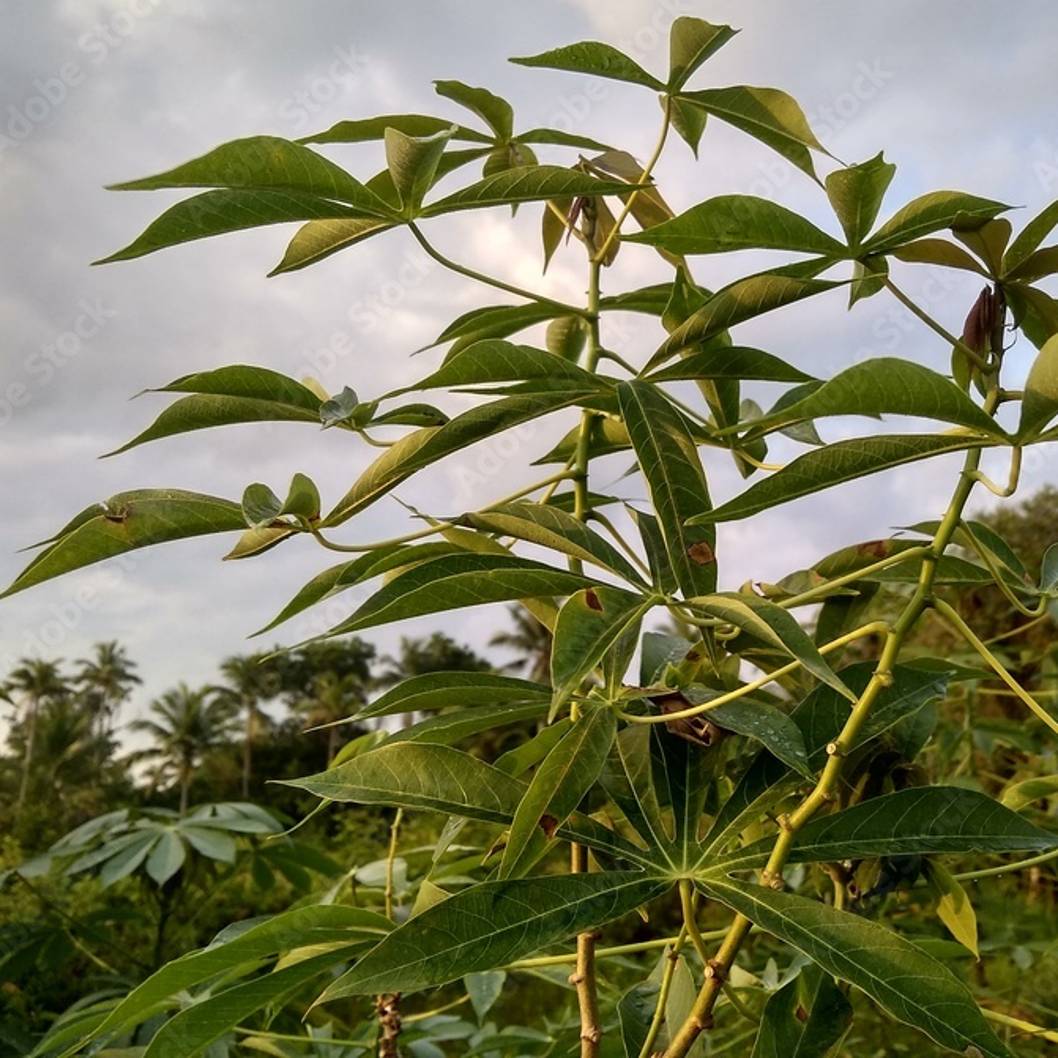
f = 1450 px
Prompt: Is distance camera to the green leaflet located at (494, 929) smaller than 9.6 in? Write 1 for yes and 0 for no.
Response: 0

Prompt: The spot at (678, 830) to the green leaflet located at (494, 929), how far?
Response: 3.4 in

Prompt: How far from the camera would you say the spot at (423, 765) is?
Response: 23.6 in

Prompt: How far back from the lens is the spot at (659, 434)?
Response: 23.7 in

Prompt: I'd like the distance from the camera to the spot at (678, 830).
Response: 23.8 in

